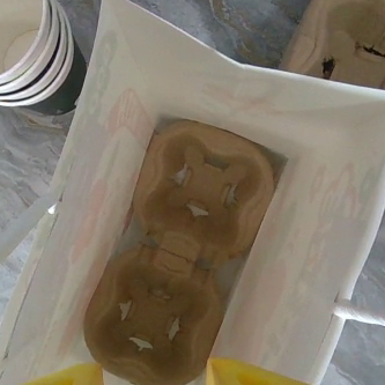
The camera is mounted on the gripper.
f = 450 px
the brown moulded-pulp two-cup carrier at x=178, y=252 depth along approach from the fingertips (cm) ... 26.0
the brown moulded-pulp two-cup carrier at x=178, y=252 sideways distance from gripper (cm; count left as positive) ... -2.3
